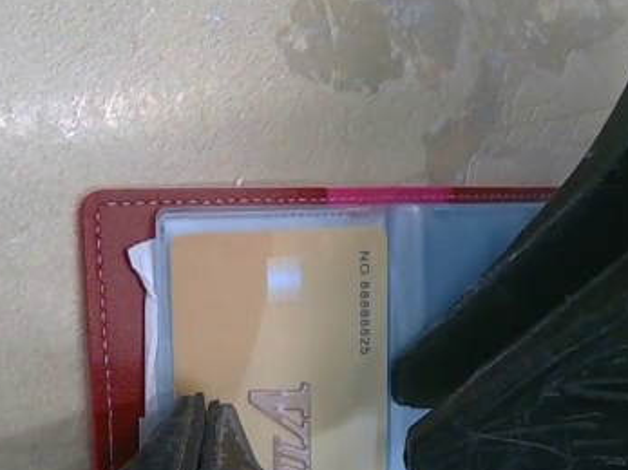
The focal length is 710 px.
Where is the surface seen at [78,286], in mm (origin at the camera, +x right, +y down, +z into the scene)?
(-48, 10, 139)

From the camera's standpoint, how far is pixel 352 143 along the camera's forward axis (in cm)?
17.9

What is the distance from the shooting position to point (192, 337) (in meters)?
0.148

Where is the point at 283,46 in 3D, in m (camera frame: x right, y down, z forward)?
(-0.008, -0.043, 0.167)

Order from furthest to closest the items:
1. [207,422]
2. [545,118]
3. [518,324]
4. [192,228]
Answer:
[545,118]
[518,324]
[192,228]
[207,422]

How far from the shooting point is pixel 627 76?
0.247 m

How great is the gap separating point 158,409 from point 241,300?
0.029 m

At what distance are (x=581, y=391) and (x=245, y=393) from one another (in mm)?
68

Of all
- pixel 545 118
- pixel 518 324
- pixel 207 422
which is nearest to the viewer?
pixel 207 422

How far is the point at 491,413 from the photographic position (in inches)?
5.41

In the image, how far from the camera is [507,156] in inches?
8.42

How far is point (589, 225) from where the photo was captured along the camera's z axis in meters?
0.164

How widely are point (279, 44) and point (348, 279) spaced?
57 mm

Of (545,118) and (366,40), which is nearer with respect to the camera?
(366,40)

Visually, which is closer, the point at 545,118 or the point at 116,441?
the point at 116,441

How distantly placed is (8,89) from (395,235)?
0.310 feet

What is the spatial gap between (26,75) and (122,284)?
0.045 m

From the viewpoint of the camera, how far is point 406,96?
0.190 meters

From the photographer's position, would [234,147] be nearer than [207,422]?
No

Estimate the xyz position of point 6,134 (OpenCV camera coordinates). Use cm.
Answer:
(-5.8, -1.9, 13.0)

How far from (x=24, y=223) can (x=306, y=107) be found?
72mm

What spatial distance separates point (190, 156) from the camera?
0.503ft

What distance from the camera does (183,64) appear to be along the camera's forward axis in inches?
5.99
